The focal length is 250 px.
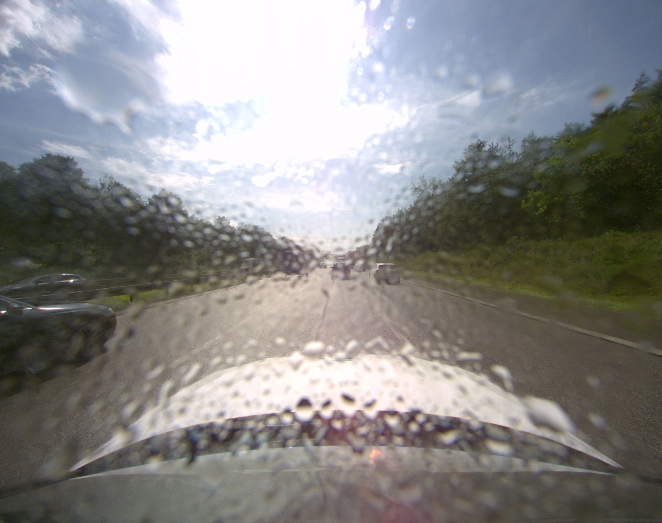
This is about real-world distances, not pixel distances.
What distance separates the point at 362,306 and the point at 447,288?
24.5 feet

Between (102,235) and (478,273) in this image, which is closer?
(478,273)

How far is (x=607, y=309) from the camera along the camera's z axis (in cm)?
754

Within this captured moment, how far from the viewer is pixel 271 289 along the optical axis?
46.4 feet

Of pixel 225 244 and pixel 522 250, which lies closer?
pixel 522 250

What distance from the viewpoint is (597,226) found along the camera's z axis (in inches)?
625

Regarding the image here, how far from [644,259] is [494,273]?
8.38 meters

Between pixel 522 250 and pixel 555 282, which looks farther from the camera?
pixel 522 250

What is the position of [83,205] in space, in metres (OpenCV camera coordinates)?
(-36.83, -7.77, 36.12)

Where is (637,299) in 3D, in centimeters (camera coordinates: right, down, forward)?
(1124, 144, 924)

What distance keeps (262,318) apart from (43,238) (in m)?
42.9

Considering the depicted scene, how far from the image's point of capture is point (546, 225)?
66.9ft

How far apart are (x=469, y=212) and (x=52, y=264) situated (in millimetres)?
49606

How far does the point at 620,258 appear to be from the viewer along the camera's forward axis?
441 inches

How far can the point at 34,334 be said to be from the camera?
10.8 feet

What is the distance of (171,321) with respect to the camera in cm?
646

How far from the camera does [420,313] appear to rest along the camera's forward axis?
716cm

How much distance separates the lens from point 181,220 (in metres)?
49.7

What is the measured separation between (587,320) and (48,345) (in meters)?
10.5

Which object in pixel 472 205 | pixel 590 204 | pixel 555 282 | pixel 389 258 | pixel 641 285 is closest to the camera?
pixel 641 285

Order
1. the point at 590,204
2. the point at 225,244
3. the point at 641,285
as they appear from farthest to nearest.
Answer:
the point at 225,244 > the point at 590,204 > the point at 641,285

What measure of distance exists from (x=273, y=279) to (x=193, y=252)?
50015 millimetres

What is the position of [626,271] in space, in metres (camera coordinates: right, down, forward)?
(12.34, 0.48, 10.50)
